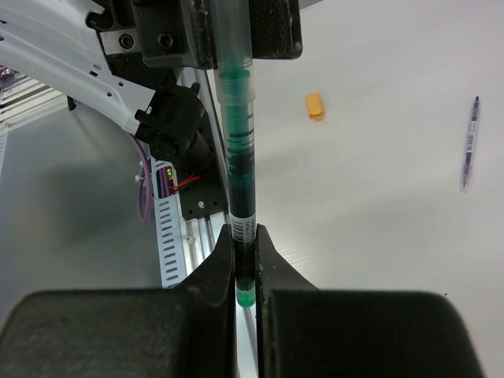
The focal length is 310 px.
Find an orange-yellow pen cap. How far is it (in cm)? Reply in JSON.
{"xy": [313, 100], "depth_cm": 47.4}
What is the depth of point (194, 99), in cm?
39.3
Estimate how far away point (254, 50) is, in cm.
7.8
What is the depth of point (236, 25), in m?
0.075
